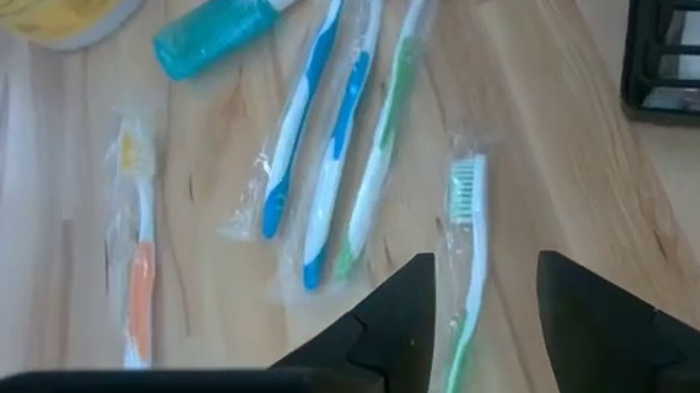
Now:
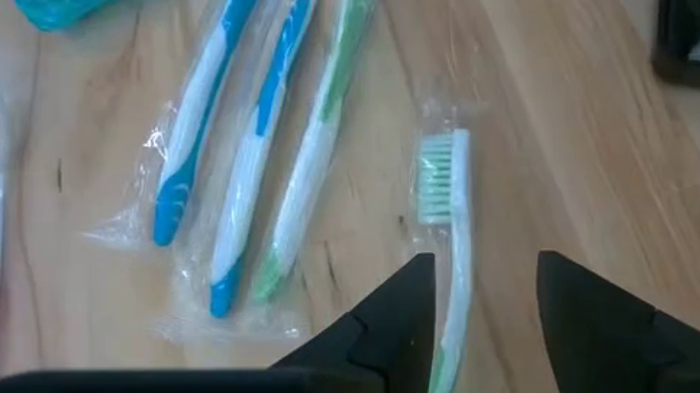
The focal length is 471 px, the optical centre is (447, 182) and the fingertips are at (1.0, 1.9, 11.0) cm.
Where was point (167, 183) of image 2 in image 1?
[271, 193]
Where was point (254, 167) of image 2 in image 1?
[332, 183]
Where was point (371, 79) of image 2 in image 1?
[416, 116]
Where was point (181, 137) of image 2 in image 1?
[280, 160]
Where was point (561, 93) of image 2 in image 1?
[555, 127]
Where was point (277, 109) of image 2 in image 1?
[347, 140]
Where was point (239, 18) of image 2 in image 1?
[317, 71]
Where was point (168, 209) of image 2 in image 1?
[273, 212]
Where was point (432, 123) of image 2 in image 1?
[459, 150]
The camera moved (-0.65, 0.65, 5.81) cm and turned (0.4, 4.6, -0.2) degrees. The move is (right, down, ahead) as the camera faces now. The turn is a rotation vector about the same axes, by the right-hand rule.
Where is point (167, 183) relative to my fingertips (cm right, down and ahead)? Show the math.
In image 1: (271, 193)
Lens distortion: small
Corrected for the turn = (271, 193) rotated by (-0.4, -4.6, 0.2) degrees = (226, 196)
Parallax in x = 226 - 167 = 59 px
Pixels from centre = 226 - 447 = -221 px
Depth = (focal length × move right - pixels from centre × move ahead) / parallax = (471 × (-0.65) - (-221) × 5.81) / 59 = (-306.15 - (-1284.01)) / 59 = 977.86 / 59 = 16.6 cm
Right of the camera = (x - centre x) × depth / focal length = (167 - 447) × 16.6 / 471 = -9.9 cm
Down from the camera = (y - centre y) × depth / focal length = (183 - 182) × 16.6 / 471 = 0.0 cm
From the fingertips = (right, down, depth) - fingertips = (-9.9, 0.0, 16.6) - (1.0, 1.9, 11.0) = (-10.9, -1.9, 5.6) cm
If I closed now, would that point be between the fingertips? no
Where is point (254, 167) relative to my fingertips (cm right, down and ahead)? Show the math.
In image 1: (332, 183)
Lens distortion: small
Corrected for the turn = (332, 183) rotated by (-0.4, -4.6, 0.2) degrees = (291, 186)
Parallax in x = 291 - 254 = 37 px
Pixels from centre = 291 - 447 = -156 px
Depth = (focal length × move right - pixels from centre × move ahead) / parallax = (471 × (-0.65) - (-156) × 5.81) / 37 = (-306.15 - (-906.36)) / 37 = 600.21 / 37 = 16.2 cm
Right of the camera = (x - centre x) × depth / focal length = (254 - 447) × 16.2 / 471 = -6.6 cm
Down from the camera = (y - centre y) × depth / focal length = (167 - 182) × 16.2 / 471 = -0.5 cm
From the fingertips = (right, down, depth) - fingertips = (-6.6, -0.5, 16.2) - (1.0, 1.9, 11.0) = (-7.6, -2.4, 5.2) cm
If I closed now, would that point be between the fingertips? no
